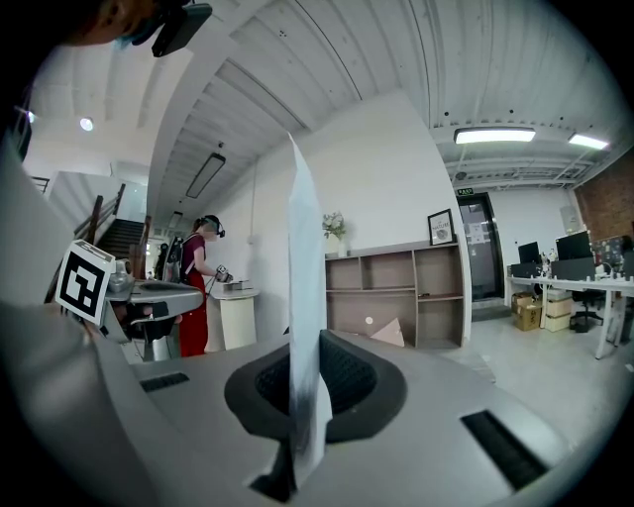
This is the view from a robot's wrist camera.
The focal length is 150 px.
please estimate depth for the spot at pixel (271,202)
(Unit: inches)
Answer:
70.0in.
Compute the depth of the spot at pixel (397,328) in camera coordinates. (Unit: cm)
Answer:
84.3cm.
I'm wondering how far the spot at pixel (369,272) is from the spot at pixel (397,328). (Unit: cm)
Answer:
42.3cm.
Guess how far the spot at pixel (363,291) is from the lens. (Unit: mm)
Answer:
1024mm.
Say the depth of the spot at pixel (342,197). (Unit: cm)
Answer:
125.3cm.
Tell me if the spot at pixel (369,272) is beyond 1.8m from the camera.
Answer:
No.
